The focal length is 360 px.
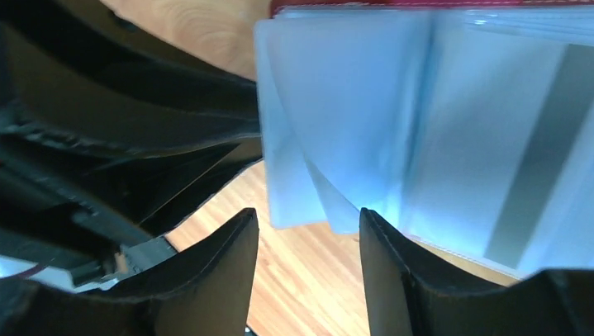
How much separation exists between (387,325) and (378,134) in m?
0.083

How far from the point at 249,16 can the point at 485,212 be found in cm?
13.9

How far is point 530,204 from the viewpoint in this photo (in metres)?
0.128

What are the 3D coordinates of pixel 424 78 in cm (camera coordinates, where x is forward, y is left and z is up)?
(13.7, -5.0, 3.5)

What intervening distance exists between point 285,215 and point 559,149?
0.117 m

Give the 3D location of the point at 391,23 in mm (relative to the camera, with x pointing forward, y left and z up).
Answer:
(131, -35, 54)

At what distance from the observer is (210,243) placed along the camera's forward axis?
3.98 inches

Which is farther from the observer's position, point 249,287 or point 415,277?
point 249,287

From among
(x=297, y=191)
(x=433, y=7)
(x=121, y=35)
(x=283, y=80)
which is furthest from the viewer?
(x=297, y=191)

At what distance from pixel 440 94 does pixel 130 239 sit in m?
0.132

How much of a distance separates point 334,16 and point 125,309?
0.130 meters

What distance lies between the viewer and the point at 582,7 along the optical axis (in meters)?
0.105

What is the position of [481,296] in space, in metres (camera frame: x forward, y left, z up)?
(0.041, -0.022, -0.015)

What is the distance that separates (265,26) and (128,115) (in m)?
0.072

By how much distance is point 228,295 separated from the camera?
95 mm

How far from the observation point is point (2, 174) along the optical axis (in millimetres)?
76

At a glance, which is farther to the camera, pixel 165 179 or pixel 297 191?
pixel 297 191

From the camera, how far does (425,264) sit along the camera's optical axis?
0.083 metres

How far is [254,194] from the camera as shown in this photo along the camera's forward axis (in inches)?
8.68

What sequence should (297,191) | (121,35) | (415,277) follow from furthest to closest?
(297,191), (121,35), (415,277)

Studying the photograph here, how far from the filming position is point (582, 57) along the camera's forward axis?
108 millimetres

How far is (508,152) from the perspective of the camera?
0.127 metres

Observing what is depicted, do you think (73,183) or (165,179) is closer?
(73,183)
